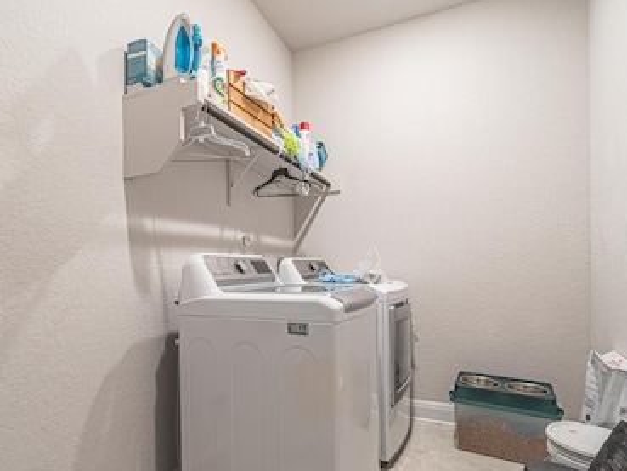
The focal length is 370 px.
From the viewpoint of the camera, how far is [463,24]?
2.68m

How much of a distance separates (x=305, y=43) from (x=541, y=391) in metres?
2.87

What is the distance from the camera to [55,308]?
1.07 meters

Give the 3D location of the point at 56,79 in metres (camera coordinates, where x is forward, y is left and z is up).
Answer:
(1.15, 0.85, 0.50)

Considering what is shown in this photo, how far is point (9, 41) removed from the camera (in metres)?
1.02

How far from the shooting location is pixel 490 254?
2.50m

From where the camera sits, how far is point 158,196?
1559 mm

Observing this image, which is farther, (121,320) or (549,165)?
(549,165)

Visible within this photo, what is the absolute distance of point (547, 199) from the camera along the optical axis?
7.99 feet

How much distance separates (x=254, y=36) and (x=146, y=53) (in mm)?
1242

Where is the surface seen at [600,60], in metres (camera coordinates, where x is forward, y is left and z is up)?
(2.20, -1.46, 0.89)

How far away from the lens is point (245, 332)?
1259 mm

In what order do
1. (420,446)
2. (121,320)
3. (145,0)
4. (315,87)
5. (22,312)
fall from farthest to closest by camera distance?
(315,87) > (420,446) > (145,0) > (121,320) > (22,312)

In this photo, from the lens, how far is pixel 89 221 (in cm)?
122

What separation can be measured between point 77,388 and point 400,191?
2259mm

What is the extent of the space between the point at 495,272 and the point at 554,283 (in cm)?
31

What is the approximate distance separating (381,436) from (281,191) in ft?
5.22

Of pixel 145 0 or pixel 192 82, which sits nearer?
pixel 192 82

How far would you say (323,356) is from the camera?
1.15 meters

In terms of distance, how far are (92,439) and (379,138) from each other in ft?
8.13

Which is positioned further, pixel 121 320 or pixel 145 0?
pixel 145 0

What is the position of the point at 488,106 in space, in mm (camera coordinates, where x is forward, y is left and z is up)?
(2579, -1078, 799)

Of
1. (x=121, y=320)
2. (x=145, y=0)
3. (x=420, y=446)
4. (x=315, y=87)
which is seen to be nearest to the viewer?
(x=121, y=320)
